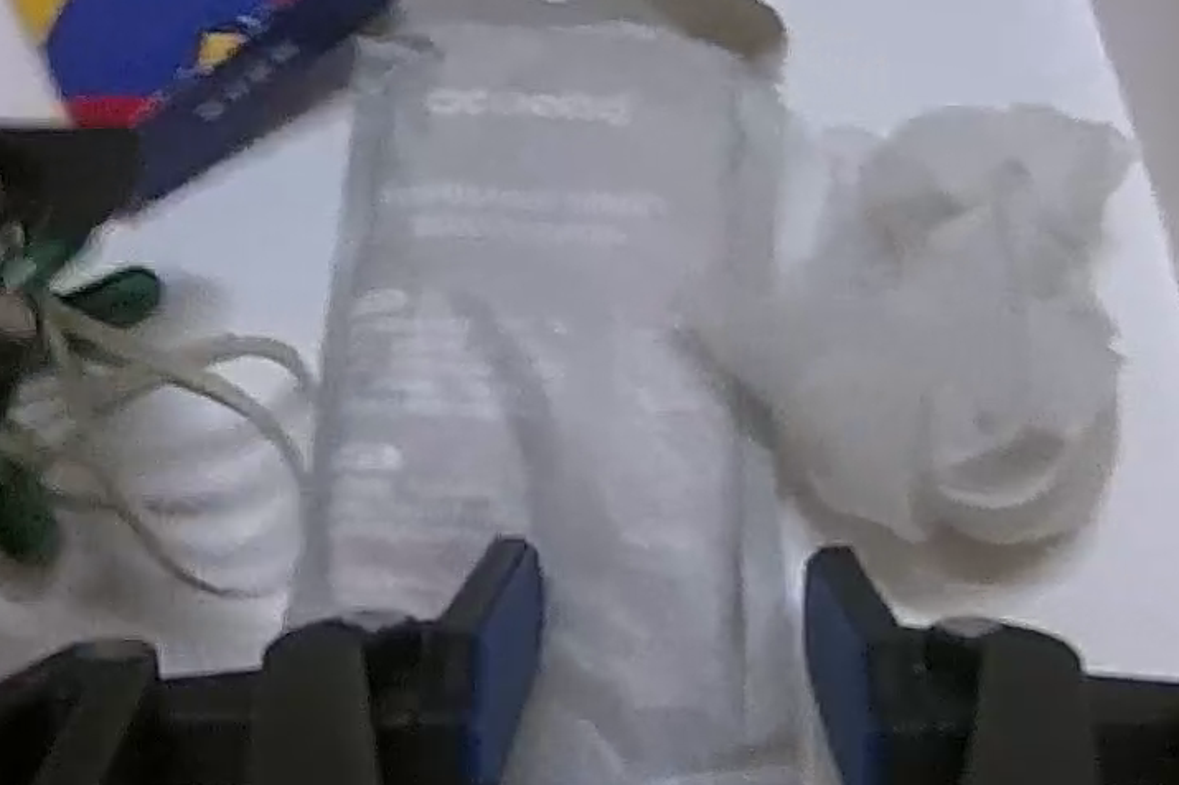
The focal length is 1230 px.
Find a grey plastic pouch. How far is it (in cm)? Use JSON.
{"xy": [559, 172], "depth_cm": 18.9}
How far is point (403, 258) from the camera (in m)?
0.181
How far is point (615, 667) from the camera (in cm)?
14.2
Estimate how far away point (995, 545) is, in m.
0.186
